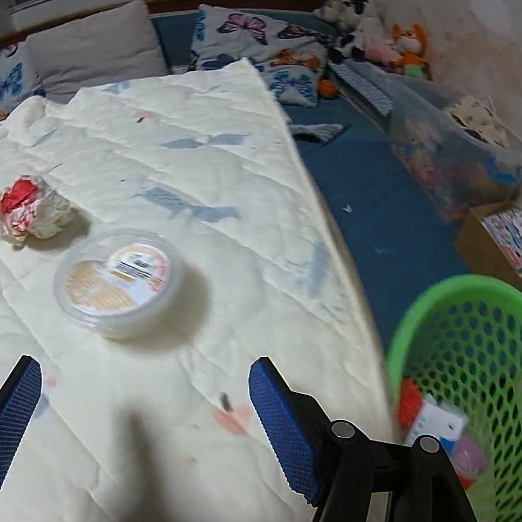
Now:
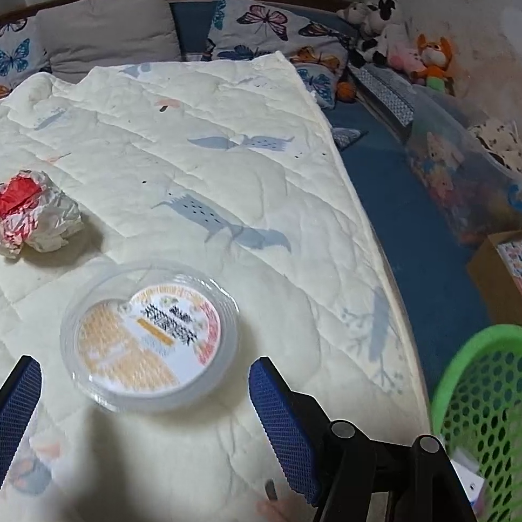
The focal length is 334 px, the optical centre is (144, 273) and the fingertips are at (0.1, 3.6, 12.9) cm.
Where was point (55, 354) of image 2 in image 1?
[52, 310]
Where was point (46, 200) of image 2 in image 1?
[42, 195]
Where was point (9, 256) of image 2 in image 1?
[16, 243]
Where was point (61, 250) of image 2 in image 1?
[57, 236]
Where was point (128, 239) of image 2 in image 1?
[108, 224]
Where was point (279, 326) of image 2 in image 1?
[228, 276]
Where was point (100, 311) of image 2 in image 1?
[83, 268]
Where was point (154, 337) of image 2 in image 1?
[121, 279]
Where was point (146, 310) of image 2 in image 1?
[117, 265]
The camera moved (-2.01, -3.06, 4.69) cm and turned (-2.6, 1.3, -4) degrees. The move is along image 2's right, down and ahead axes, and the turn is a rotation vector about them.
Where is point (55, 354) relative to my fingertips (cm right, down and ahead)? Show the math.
Same point in image 1: (52, 310)
Lens distortion: small
With the camera's turn undone = (52, 310) rotated by (2.6, -1.3, 4) degrees = (42, 288)
Shift in y = 288 − 354 = -66 px
Pixels from centre = 288 − 273 = 15 px
Depth = (focal length × move down − pixels from centre × move ahead) / shift = (334 × (-3.06) − 15 × 4.69) / (-66) = (-1022.04 − 70.35) / (-66) = -1092.39 / (-66) = 16.6 cm
Right of the camera ≈ -4.6 cm
Down from the camera ≈ 4.2 cm
Offset = (right, down, depth) − fingertips = (-4.6, 4.2, 16.6) − (0.1, 3.6, 12.9) = (-4.7, 0.6, 3.7) cm
Between the fingers? no
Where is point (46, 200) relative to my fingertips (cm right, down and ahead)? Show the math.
Same point in image 1: (42, 195)
Lens distortion: small
With the camera's turn undone = (42, 195) rotated by (2.6, -1.3, 4) degrees = (39, 171)
Shift in y = 171 − 200 = -29 px
Pixels from centre = 171 − 273 = -102 px
Depth = (focal length × move down − pixels from centre × move ahead) / shift = (334 × (-3.06) − (-102) × 4.69) / (-29) = (-1022.04 − (-478.38)) / (-29) = -543.66 / (-29) = 18.7 cm
Right of the camera ≈ -5.8 cm
Down from the camera ≈ -4.3 cm
Offset = (right, down, depth) − fingertips = (-5.8, -4.3, 18.7) − (0.1, 3.6, 12.9) = (-5.9, -7.9, 5.8) cm
Between the fingers? no
